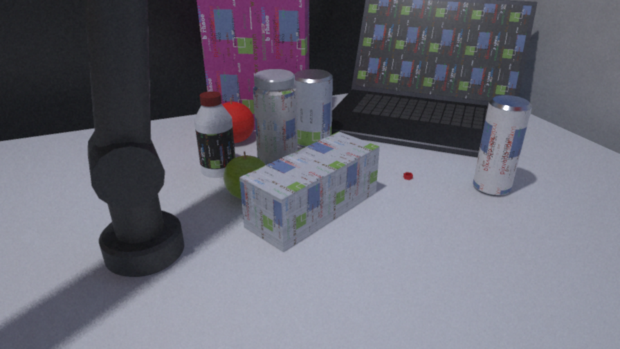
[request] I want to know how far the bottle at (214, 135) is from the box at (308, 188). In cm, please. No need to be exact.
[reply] Roughly 20 cm.
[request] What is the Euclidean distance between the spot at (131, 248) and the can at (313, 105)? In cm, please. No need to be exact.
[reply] Best guess: 37 cm.
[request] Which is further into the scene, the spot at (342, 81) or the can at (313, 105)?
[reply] The spot at (342, 81) is further away.
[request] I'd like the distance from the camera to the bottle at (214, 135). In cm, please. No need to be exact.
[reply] Looks like 65 cm.
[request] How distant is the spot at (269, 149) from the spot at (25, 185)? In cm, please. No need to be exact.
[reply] The distance is about 37 cm.
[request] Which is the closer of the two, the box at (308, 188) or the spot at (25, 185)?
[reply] That's the box at (308, 188).
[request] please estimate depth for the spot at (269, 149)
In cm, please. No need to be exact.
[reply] Roughly 66 cm.
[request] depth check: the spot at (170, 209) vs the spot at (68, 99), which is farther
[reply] The spot at (68, 99) is the more distant one.
